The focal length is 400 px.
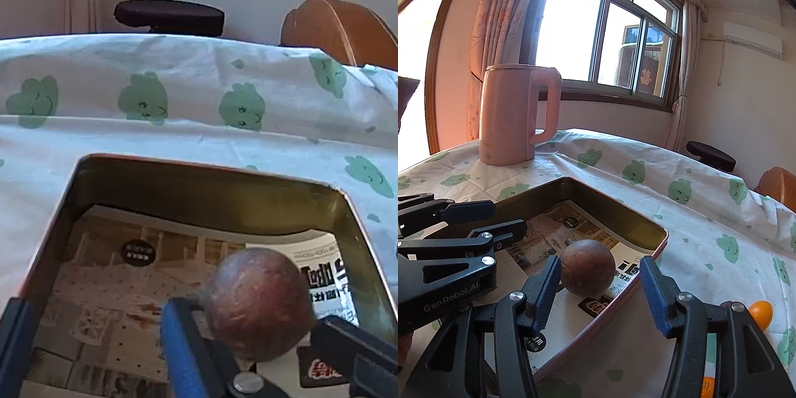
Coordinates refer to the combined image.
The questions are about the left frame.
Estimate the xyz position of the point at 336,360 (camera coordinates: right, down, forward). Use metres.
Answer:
(0.048, 0.051, 0.116)

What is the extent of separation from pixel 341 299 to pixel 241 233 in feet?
0.244

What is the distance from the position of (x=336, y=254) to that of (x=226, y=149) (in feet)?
0.467

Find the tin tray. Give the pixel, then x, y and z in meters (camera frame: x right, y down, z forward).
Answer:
(373,265), at (0.083, 0.029, 0.170)

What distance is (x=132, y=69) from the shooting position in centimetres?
33.9

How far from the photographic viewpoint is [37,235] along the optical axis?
20.7 centimetres

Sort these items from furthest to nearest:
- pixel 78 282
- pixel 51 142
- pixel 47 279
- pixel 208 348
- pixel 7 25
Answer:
pixel 7 25 → pixel 51 142 → pixel 78 282 → pixel 47 279 → pixel 208 348

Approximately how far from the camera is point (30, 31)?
170.6 cm

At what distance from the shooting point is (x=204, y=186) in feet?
0.706

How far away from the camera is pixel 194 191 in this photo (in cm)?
21.8

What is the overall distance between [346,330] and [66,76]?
1.000ft

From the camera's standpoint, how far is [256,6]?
7.402 feet

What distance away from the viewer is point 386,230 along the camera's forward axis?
0.887 ft

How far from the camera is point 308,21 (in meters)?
1.627

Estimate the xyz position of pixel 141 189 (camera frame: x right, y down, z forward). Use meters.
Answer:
(-0.032, -0.005, 0.217)

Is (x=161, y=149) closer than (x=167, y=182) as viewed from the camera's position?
No

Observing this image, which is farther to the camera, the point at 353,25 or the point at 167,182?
the point at 353,25

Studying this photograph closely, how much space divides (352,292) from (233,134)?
193 mm
